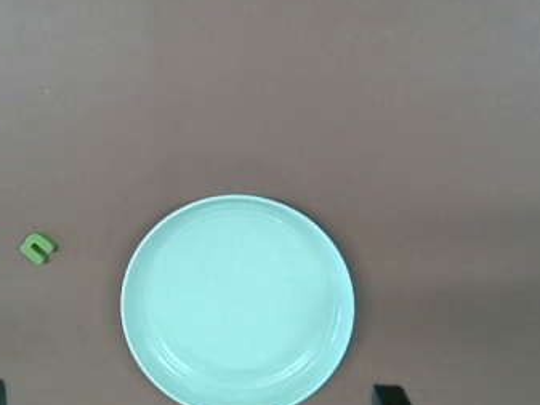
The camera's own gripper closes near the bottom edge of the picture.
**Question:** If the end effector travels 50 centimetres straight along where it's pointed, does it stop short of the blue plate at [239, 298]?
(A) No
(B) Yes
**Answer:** A

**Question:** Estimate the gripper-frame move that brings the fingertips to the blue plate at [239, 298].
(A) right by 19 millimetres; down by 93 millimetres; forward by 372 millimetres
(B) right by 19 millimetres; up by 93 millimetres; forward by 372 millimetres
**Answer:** A

